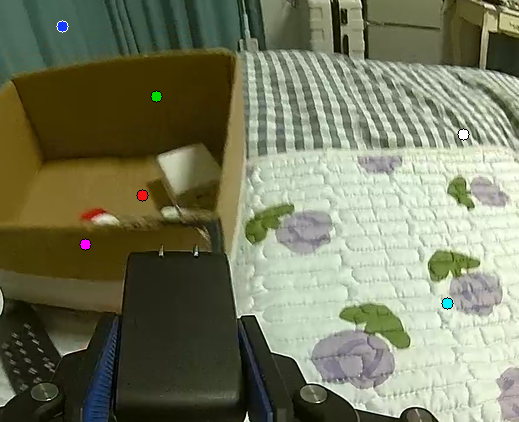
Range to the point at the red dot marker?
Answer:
Approximately 31.6 cm
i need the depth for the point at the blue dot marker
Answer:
Approximately 144.8 cm
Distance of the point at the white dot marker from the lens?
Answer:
Approximately 36.6 cm
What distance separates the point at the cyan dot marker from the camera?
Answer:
Approximately 22.6 cm
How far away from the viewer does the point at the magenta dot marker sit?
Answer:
Approximately 16.2 cm
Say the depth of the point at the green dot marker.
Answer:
Approximately 30.5 cm
